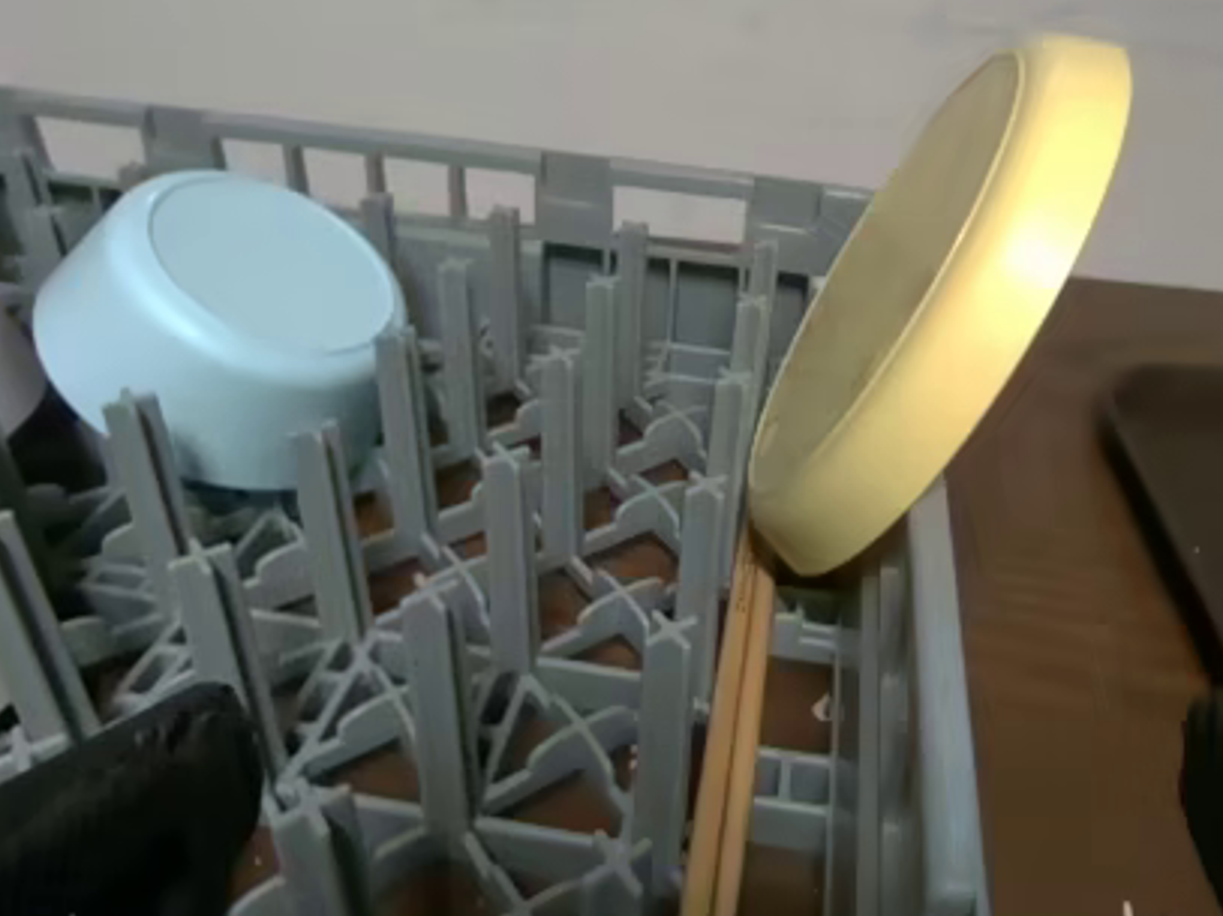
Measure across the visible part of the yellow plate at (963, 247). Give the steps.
True size ≈ 15.9 cm
Edges: (781, 554), (1087, 44)
Apparent size = √((1087 - 781)² + (554 - 44)²) = 595 px
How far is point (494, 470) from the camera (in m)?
0.252
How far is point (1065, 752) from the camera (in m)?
0.298
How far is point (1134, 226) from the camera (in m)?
0.602
